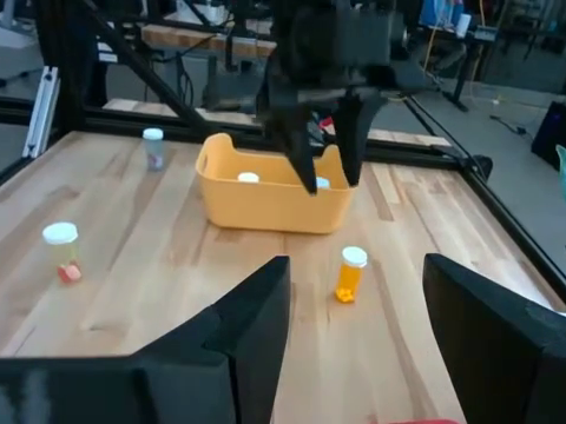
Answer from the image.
Q: How much does the wrist need to advance for the fingertips to be even with the orange-tinted bottle (cm)?
A: The along-axis distance from the fingertips to the orange-tinted bottle works out to 25.1 cm.
